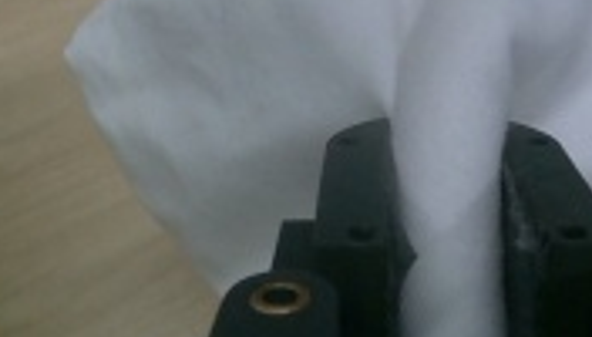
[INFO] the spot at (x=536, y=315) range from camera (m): 0.074
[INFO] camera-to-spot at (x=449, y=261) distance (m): 0.084
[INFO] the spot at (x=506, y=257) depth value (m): 0.085
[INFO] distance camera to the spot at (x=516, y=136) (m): 0.093
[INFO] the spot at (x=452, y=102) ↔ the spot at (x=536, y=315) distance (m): 0.029
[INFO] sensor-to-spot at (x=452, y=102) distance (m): 0.090
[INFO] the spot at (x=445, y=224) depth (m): 0.086
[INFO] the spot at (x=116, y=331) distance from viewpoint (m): 0.237
